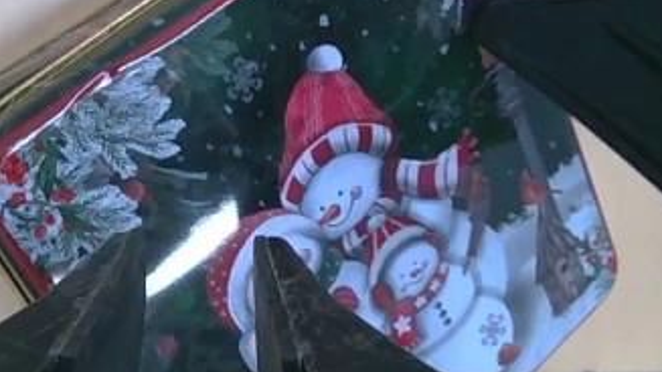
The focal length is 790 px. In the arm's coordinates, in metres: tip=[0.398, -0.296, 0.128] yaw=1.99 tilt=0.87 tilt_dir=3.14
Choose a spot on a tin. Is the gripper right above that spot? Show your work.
Tin: pixel (292, 89)
Where the gripper would land: (129, 214)
Gap right in the image ≈ 0.044 m
Gap up in the image ≈ 0.028 m
Image right, in the arm's axes = (cos(yaw), sin(yaw)) = (cos(1.99), sin(1.99)) = (-0.407, 0.913)
Image up, in the arm's axes = (-sin(yaw), cos(yaw)) = (-0.913, -0.407)
Move = gap right * image right + gap up * image up = 0.044 * (-0.407, 0.913) + 0.028 * (-0.913, -0.407) = (-0.043, 0.029) m
New position = tip + move = (0.398, -0.296) + (-0.043, 0.029) = (0.355, -0.267) m
Distance to move = sqrt((-0.043)^2 + 0.029^2) = 0.052 m
Lined up (within 0.02 m)? 0.052 >= 0.02, so no
